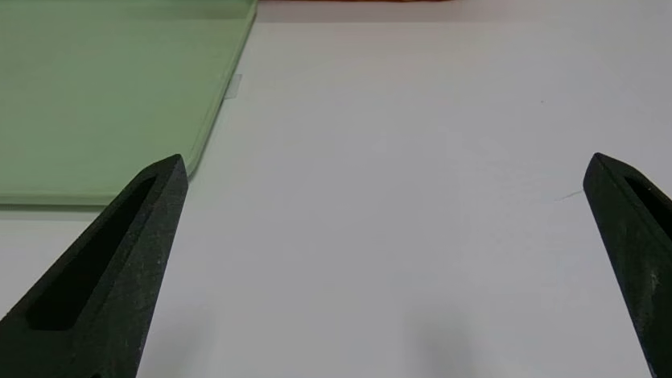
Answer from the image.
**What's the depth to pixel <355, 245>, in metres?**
0.242 m

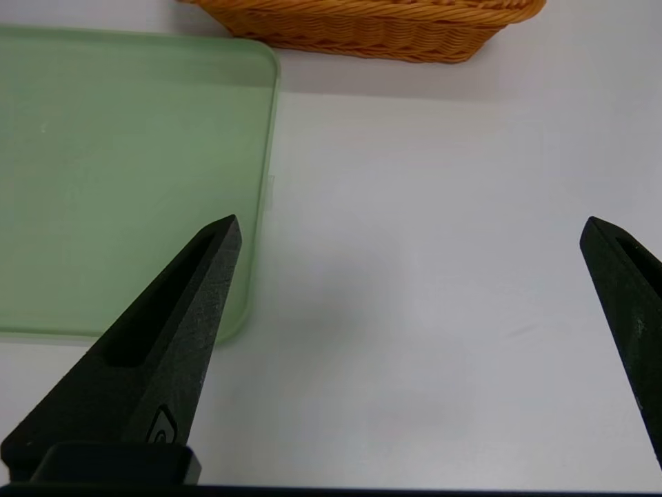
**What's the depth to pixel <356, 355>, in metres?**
0.321 m

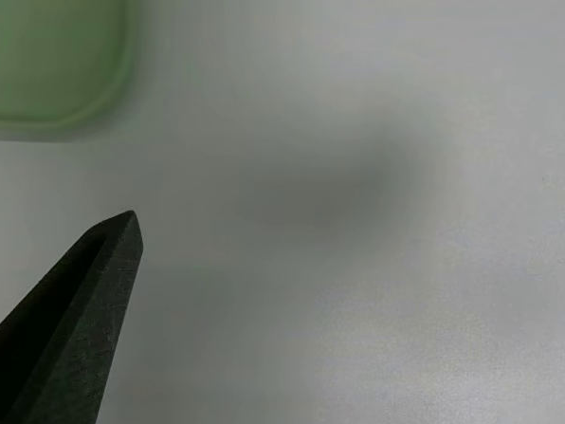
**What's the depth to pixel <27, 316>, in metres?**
0.093 m

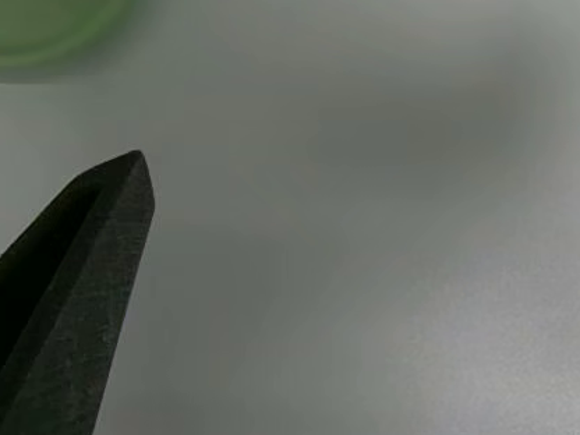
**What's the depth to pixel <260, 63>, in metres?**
0.234 m

